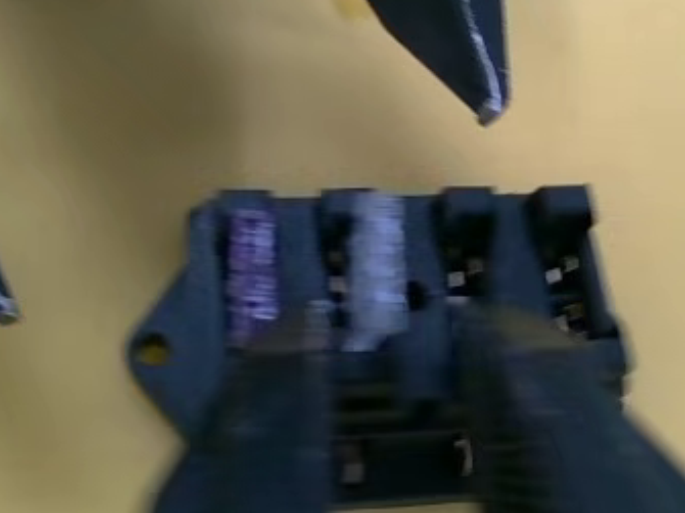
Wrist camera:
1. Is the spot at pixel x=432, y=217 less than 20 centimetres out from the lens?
yes
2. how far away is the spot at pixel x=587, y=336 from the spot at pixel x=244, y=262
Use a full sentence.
The spot at pixel x=587, y=336 lies at a distance from the spot at pixel x=244, y=262 of about 6.0 centimetres.
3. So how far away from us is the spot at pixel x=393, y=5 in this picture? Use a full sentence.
The camera is separated from the spot at pixel x=393, y=5 by 13.3 centimetres.
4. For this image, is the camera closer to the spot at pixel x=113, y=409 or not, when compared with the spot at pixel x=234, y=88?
yes
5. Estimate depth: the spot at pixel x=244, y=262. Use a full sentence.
Measured from the camera, the spot at pixel x=244, y=262 is 12.7 centimetres away.
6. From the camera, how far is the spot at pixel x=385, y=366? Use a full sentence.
The spot at pixel x=385, y=366 is at a depth of 12.2 centimetres.
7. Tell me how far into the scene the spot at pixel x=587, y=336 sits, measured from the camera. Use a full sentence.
As far as I can tell, the spot at pixel x=587, y=336 is 13.9 centimetres from the camera.
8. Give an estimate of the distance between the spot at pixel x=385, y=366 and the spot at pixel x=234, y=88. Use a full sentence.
The spot at pixel x=385, y=366 and the spot at pixel x=234, y=88 are 6.7 centimetres apart.
